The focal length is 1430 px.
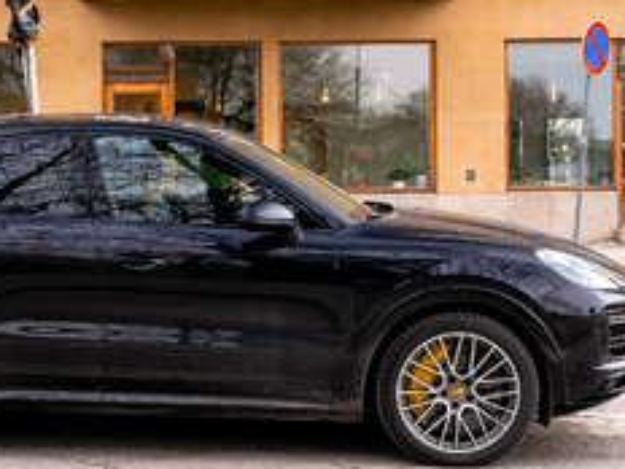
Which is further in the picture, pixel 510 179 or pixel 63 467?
pixel 510 179

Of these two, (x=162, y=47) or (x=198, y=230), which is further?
(x=162, y=47)

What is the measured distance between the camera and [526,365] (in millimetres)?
6887

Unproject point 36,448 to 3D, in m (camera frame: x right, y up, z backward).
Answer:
(-1.41, -1.10, -7.26)

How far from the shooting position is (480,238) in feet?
22.8

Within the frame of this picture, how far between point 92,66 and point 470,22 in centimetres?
546

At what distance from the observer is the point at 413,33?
2081 cm

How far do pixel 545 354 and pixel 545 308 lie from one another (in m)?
0.23

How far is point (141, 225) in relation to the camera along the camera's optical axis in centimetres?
689

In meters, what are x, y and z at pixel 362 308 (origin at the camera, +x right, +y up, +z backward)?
(0.23, -0.35, -6.82)

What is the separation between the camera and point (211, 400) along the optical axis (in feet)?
22.5

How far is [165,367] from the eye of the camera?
682 centimetres

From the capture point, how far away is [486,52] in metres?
21.0

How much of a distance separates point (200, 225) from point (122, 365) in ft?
2.53

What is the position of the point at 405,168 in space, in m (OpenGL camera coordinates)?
(1.33, 0.96, -21.00)

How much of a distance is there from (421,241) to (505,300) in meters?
0.47

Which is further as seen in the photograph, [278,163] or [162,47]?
[162,47]

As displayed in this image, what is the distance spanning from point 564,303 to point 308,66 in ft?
46.1

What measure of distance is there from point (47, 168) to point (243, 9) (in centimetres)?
1357

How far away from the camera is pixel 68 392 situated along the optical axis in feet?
22.6

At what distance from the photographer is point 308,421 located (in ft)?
24.4
